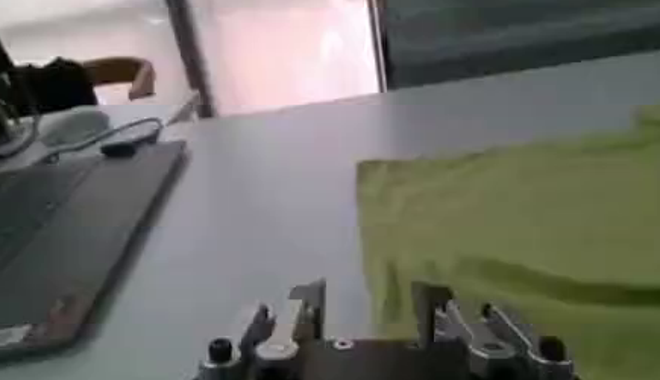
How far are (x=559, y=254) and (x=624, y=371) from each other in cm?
9.9

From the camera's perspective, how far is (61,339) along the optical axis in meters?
0.322

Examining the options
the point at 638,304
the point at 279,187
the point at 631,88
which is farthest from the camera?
the point at 631,88

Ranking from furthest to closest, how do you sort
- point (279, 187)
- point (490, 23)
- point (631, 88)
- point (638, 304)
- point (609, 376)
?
point (490, 23)
point (631, 88)
point (279, 187)
point (638, 304)
point (609, 376)

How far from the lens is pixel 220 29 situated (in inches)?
71.28

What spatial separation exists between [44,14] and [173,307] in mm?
1918

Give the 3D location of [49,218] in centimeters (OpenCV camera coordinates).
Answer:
(-27.4, 2.7, 49.2)

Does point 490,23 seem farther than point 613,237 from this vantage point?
Yes

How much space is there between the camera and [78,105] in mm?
1701

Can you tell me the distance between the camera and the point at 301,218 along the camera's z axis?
16.99 inches

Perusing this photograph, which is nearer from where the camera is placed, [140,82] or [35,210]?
[35,210]

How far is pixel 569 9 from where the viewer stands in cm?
128.3

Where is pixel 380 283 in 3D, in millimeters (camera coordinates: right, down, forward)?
(33, 61, 330)

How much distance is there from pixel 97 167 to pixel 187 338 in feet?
1.167

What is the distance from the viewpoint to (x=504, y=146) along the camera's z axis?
0.481 metres

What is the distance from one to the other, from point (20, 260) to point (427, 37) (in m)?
1.104

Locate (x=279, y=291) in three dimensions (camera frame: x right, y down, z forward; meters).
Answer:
(-0.034, 0.069, 0.345)

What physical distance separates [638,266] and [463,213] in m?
0.126

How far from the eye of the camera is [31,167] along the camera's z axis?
638mm

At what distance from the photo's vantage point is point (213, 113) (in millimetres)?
1958

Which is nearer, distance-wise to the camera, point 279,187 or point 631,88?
point 279,187

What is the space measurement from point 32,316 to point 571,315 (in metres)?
0.345

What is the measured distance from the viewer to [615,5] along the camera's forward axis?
1250 millimetres
